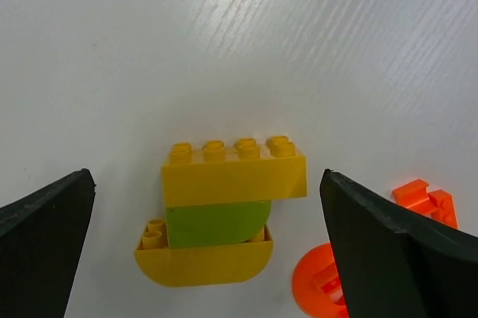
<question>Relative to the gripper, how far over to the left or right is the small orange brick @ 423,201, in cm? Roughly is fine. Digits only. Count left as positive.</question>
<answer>-11</answer>
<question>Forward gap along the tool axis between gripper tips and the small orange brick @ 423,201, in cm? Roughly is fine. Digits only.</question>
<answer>2</answer>
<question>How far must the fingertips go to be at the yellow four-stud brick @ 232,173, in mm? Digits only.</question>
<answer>18</answer>
